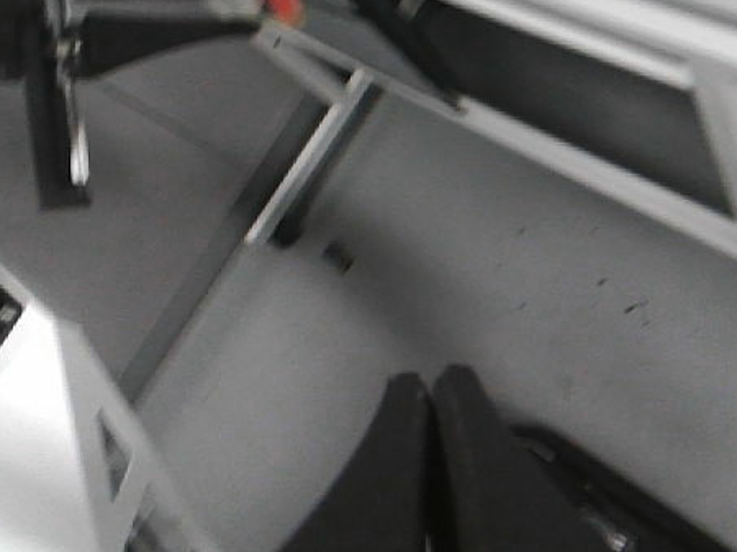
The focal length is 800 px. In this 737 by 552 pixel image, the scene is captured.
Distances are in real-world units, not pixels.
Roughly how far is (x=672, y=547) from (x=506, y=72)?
0.723 meters

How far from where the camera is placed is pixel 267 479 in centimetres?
130.8

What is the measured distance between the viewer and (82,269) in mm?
1209

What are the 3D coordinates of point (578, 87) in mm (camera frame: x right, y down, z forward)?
(317, -284, 1174)

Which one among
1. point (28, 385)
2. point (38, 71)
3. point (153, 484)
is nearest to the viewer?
point (38, 71)

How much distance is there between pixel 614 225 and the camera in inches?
43.46

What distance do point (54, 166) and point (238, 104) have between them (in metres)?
0.924

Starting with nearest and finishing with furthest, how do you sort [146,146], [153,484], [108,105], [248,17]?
[248,17] → [153,484] → [108,105] → [146,146]

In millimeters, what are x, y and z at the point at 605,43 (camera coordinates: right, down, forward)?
(123, -121, 404)

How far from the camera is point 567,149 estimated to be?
694mm

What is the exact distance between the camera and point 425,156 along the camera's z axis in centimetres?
130.2

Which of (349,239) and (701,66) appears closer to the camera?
(701,66)

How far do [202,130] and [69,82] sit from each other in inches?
35.84

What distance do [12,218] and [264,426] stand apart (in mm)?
498

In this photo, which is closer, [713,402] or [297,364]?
[713,402]

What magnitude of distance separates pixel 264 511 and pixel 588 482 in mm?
539

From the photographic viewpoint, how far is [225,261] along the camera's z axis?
1.393 meters

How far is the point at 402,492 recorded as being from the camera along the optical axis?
8.3 centimetres

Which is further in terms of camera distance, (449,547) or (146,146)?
(146,146)

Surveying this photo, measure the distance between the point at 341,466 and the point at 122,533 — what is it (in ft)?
2.284

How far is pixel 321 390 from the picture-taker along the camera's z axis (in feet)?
4.247

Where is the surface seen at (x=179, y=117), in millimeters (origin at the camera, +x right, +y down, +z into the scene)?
(-268, -226, 1155)

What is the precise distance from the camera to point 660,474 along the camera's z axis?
995mm
